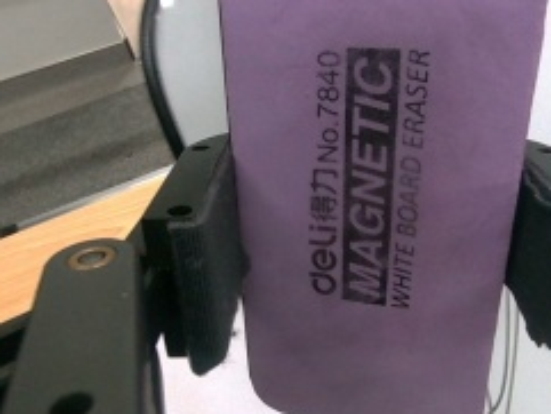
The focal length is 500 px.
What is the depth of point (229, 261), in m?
0.09
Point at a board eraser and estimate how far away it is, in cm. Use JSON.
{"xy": [380, 35], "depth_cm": 8.5}
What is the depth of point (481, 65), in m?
0.08
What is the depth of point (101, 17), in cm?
141.3
